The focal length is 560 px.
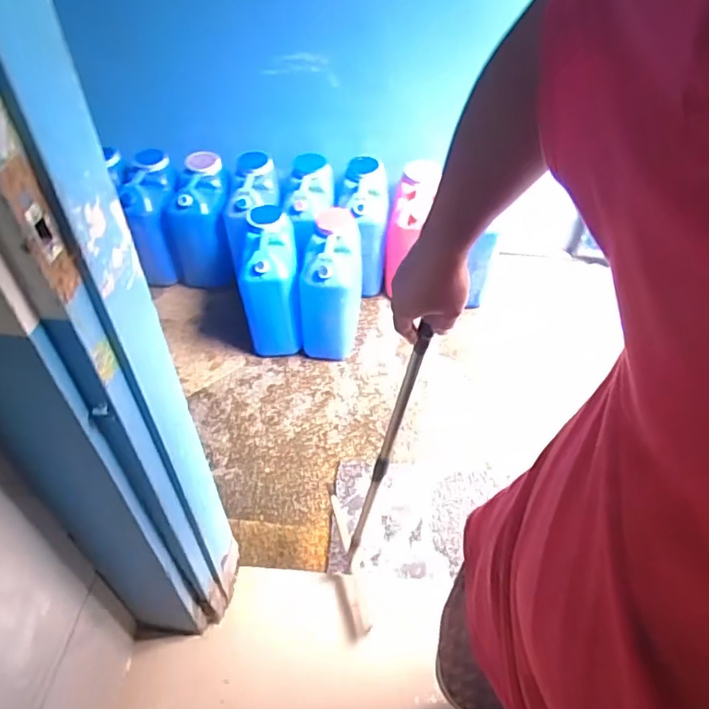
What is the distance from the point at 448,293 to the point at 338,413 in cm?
129.5

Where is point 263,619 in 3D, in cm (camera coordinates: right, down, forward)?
(-19.8, 57.7, 122.0)

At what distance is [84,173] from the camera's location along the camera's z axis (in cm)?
55.0

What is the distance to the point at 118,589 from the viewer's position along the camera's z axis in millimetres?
1083

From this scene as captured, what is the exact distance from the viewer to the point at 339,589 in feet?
4.15

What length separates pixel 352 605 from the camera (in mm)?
1227

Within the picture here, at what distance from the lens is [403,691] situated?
1141 millimetres

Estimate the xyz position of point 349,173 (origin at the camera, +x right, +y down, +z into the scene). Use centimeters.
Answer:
(-1.8, -65.8, 202.2)

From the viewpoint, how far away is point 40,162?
0.49m

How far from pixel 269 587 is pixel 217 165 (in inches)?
57.37

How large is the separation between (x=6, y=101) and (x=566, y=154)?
43.1 centimetres

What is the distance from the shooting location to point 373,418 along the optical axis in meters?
1.80

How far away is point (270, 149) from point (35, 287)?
5.377ft

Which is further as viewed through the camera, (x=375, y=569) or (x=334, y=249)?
(x=334, y=249)

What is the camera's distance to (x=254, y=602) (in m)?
1.24

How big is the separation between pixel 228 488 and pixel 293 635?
52.0cm

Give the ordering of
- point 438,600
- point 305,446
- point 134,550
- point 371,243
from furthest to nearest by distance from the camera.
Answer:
point 371,243 → point 305,446 → point 438,600 → point 134,550

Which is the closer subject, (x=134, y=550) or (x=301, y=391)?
(x=134, y=550)

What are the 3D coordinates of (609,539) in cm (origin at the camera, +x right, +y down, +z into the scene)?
(12.8, 9.2, 28.2)

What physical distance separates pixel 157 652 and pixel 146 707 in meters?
0.10

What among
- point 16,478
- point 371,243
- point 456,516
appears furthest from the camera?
point 371,243

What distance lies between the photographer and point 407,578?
1.29 metres

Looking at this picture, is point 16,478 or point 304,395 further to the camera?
point 304,395
